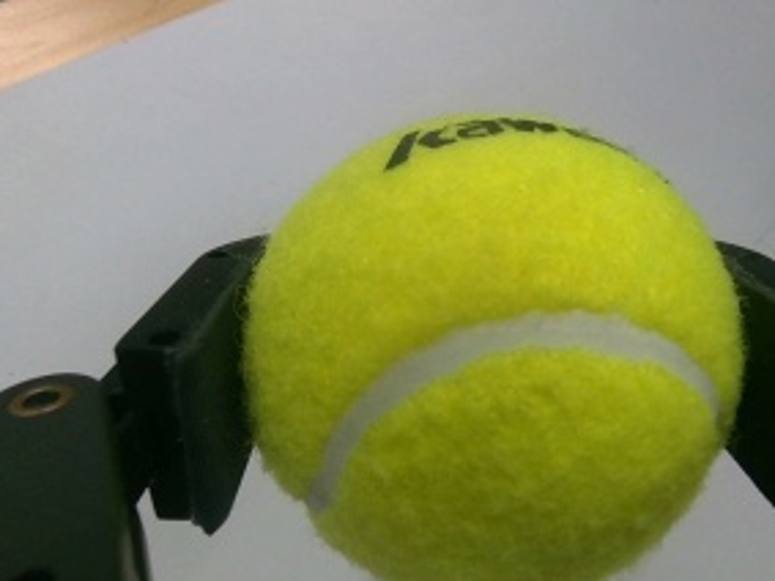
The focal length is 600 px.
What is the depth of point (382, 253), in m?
0.070
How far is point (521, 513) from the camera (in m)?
0.070
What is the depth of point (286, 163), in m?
0.273
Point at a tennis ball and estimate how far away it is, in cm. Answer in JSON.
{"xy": [497, 352], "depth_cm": 6.5}
